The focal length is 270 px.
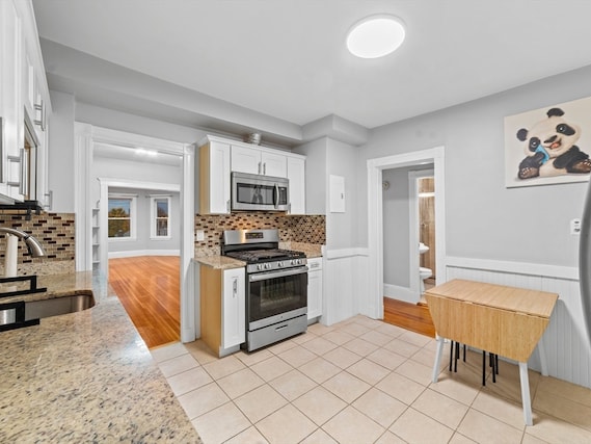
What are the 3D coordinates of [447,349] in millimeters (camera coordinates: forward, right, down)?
(2723, 1552, 1303)

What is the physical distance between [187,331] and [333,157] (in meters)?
2.65

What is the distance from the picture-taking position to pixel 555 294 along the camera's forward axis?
2091 millimetres

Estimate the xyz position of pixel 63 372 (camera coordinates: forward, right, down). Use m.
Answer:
(0.84, -0.68, 0.45)

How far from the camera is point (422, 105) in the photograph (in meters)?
2.85

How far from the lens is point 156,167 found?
7.32 meters

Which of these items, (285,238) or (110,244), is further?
(110,244)

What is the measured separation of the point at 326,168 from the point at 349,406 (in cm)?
248

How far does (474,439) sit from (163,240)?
376 inches

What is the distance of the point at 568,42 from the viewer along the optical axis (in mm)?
1815

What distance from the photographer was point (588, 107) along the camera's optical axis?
204 cm

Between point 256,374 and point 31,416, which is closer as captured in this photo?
point 31,416

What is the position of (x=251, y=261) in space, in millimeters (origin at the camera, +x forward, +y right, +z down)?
(2791, -435, 399)

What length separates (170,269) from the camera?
7001mm

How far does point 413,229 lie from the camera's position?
425 centimetres

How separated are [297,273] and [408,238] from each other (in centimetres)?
216

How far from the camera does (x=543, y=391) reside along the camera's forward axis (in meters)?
2.05

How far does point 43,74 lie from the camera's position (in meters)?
1.68

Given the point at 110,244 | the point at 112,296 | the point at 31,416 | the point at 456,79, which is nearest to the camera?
the point at 31,416

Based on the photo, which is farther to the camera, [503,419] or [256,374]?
[256,374]

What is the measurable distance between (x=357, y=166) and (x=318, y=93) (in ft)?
4.62

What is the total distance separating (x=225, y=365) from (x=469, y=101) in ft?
11.5

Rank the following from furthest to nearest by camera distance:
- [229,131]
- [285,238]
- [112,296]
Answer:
1. [285,238]
2. [229,131]
3. [112,296]
